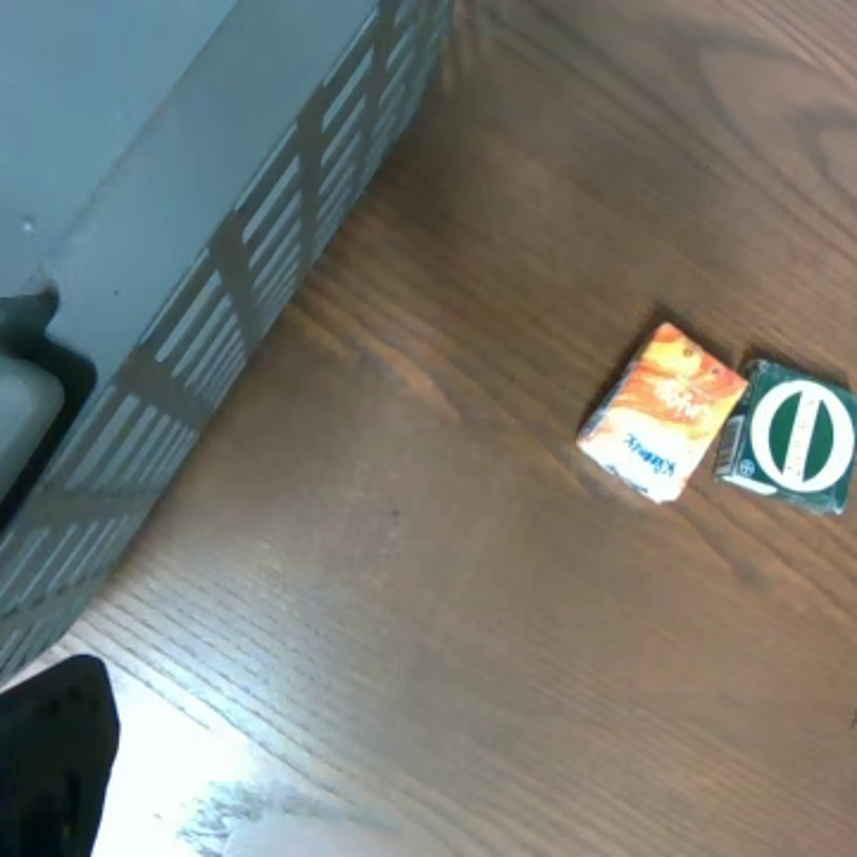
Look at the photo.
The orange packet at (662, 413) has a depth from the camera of 37.1 cm.
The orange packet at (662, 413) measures 5.3 cm across.
